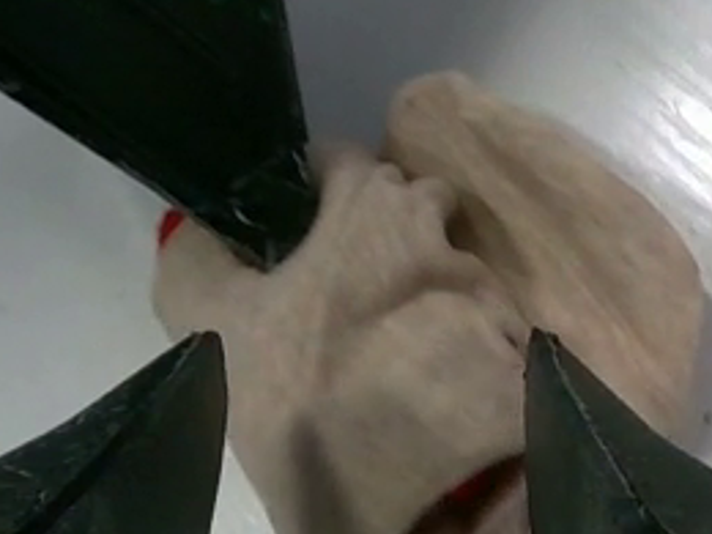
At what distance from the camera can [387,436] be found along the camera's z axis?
0.534ft

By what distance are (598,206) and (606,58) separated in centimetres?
3.6

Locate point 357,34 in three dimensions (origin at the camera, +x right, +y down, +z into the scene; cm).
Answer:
(0.0, -5.1, 23.4)

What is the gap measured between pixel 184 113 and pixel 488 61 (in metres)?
0.066

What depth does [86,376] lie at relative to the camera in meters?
0.246

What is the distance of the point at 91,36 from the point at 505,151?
0.074 meters

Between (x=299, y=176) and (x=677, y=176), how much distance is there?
67 millimetres

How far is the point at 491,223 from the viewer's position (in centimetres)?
19.1

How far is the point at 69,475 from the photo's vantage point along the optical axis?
9.6 cm

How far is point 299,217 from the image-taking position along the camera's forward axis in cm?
19.2

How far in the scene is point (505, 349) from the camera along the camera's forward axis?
0.554 feet

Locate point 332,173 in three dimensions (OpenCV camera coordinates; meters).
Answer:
(-0.004, -0.017, 0.197)

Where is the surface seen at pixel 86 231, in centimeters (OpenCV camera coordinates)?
(-6.4, -0.9, 25.8)

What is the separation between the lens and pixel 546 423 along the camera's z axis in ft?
0.398

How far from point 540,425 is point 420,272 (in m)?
0.056

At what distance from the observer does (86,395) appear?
24.4cm

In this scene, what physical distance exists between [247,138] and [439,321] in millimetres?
47

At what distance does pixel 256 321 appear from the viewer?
18.6cm
